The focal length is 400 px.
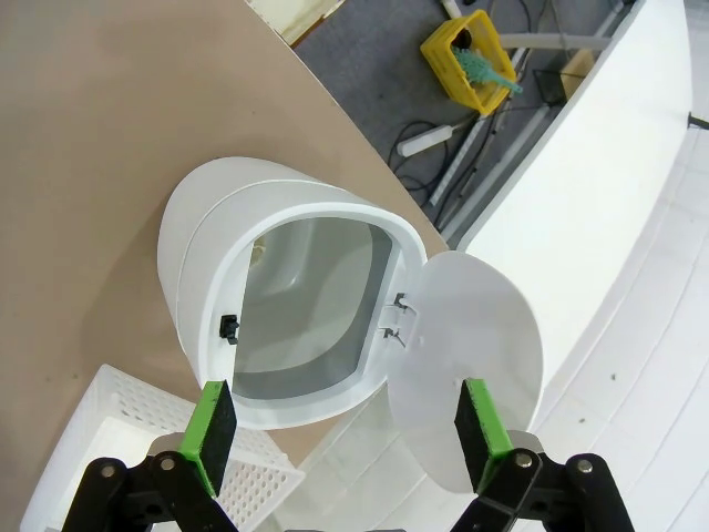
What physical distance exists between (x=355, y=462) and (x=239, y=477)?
1.28 metres

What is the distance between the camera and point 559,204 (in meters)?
0.57

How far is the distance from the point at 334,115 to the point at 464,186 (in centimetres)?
155.2

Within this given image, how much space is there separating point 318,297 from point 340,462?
145.7 centimetres

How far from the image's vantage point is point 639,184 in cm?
77.1

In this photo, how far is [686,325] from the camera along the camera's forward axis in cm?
102.4

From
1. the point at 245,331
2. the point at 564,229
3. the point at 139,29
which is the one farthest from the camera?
the point at 564,229

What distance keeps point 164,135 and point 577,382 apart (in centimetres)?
133.7

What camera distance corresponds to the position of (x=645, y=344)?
108.5 cm

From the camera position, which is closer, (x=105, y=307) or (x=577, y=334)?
(x=105, y=307)

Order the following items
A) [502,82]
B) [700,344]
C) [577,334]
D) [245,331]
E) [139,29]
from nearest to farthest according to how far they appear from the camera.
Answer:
[139,29] → [245,331] → [577,334] → [700,344] → [502,82]

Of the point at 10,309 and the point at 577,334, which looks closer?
the point at 10,309

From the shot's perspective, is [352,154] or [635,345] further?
[635,345]

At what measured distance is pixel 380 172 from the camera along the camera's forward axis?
1.161ft

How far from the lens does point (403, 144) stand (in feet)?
4.70

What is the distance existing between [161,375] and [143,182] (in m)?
0.16

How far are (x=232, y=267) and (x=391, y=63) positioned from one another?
1.37 metres

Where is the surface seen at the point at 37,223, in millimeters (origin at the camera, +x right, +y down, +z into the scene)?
(-214, -36, 209)

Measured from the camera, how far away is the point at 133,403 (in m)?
0.26

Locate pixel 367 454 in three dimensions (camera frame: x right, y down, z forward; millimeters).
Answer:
(47, 726, 1534)

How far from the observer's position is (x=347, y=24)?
1.15m

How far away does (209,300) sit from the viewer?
16.2 centimetres

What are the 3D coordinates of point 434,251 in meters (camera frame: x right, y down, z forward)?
(0.091, -0.030, 0.456)
